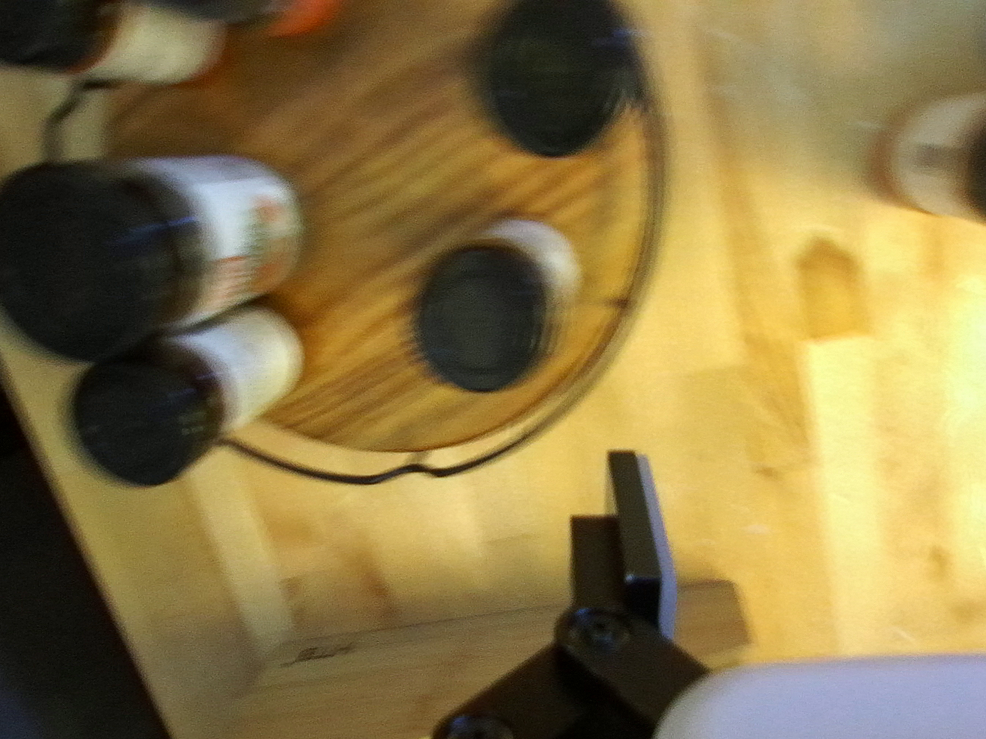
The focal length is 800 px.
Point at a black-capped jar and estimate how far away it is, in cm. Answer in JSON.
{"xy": [139, 243], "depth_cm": 21.5}
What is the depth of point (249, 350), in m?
0.293
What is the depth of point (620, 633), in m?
0.105
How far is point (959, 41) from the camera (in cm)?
31.7
